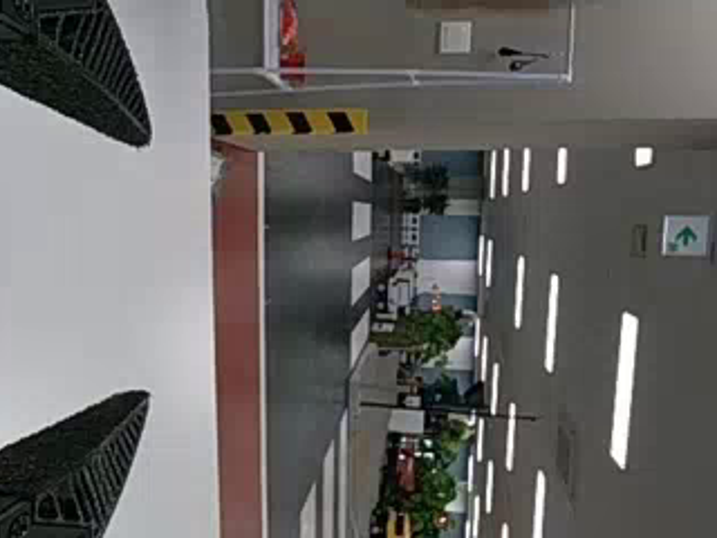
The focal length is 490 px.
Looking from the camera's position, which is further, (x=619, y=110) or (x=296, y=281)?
(x=296, y=281)

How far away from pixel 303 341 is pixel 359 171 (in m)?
3.601

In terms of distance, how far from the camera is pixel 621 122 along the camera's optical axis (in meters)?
2.013

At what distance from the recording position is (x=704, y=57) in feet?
6.199

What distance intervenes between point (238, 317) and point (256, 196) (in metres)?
0.797

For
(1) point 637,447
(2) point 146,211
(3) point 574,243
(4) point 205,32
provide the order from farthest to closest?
1. (3) point 574,243
2. (1) point 637,447
3. (4) point 205,32
4. (2) point 146,211

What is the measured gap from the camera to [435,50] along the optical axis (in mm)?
2052

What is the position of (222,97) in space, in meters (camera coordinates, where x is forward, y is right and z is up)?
(2.165, -0.614, 0.776)

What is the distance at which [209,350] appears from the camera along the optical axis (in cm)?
65.2

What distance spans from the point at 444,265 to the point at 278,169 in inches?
278.04

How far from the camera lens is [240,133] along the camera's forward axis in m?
2.224

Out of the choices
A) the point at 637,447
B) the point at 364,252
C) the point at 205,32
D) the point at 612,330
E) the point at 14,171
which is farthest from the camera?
the point at 364,252

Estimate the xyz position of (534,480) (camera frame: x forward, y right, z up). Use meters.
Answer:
(7.077, 2.539, -3.066)

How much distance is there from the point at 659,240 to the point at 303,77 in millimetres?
2909

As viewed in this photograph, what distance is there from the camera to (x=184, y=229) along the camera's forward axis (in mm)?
579

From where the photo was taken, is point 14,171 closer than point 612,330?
Yes

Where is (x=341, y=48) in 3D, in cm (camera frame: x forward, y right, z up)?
(210.5, -7.5, 96.4)

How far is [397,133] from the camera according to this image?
2237 millimetres

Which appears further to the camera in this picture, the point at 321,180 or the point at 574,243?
the point at 574,243

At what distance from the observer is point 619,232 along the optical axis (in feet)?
14.185

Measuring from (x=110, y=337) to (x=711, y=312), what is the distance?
3.360 meters

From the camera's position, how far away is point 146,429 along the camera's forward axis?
1.677 ft

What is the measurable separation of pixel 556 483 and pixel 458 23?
5.597m
